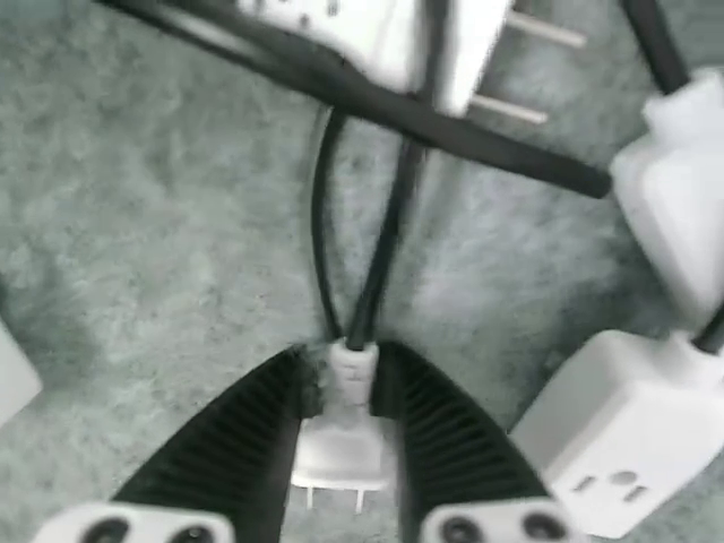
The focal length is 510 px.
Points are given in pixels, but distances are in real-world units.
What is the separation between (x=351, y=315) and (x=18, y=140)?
3.23 inches

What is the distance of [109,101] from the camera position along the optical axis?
4.17 inches

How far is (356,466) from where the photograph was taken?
13.4 cm

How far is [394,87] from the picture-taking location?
9.8cm

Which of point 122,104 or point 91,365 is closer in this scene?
point 122,104

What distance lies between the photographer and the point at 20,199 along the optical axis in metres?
0.113

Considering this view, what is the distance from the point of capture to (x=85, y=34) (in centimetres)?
10.1

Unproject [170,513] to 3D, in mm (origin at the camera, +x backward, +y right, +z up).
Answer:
(-76, -28, -37)

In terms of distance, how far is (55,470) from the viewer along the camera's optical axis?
142 millimetres

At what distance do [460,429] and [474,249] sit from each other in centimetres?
4.3

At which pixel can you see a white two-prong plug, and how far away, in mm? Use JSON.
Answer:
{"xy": [337, 447], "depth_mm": 131}

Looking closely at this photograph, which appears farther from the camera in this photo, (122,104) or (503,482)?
(122,104)

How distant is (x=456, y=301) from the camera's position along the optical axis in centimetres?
12.7

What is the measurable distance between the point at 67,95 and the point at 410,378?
9.3 centimetres

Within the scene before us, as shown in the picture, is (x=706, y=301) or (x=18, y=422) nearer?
(x=706, y=301)

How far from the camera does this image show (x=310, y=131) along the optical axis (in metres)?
0.110

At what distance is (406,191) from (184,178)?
0.159 feet

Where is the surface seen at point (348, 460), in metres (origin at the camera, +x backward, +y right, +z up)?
(-0.133, -0.002, -0.050)
